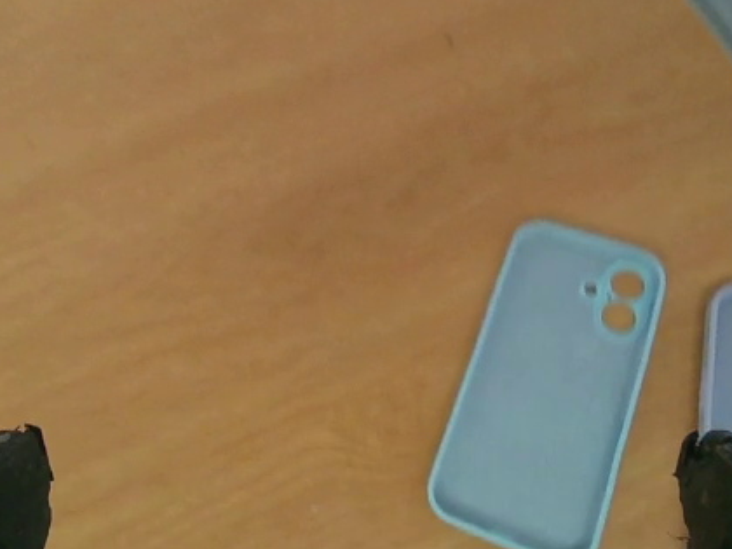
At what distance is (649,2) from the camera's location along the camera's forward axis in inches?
15.56

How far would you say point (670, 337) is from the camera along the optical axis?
33.3cm

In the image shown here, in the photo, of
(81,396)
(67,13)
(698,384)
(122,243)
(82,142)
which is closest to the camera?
(698,384)

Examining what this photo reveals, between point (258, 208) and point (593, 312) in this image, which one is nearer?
point (593, 312)

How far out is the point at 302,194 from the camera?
1.260 ft

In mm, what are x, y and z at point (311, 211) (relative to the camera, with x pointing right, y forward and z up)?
(-31, 380, 35)

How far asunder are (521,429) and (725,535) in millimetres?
249

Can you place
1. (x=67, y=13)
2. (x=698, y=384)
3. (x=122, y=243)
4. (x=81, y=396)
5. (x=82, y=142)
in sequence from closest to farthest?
(x=698, y=384), (x=81, y=396), (x=122, y=243), (x=82, y=142), (x=67, y=13)

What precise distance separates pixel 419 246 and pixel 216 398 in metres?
0.130

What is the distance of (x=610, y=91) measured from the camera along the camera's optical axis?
14.97 inches

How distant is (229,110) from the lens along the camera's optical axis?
0.409 m

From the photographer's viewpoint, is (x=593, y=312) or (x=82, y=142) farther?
(x=82, y=142)

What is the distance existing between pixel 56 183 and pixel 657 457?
36.0 cm

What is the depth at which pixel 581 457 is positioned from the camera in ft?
1.055

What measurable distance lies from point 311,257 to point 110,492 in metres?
0.155

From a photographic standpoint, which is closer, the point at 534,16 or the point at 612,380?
the point at 612,380

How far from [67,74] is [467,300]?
29.8cm

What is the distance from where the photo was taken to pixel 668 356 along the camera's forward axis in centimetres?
33.0

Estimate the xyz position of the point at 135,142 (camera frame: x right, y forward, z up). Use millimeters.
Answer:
(-141, 411, 81)

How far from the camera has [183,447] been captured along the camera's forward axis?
13.67 inches

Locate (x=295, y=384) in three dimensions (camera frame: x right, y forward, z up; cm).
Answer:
(-3.6, 35.0, -5.5)

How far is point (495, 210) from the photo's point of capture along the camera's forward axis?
0.366m

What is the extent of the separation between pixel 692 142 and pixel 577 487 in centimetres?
19.0
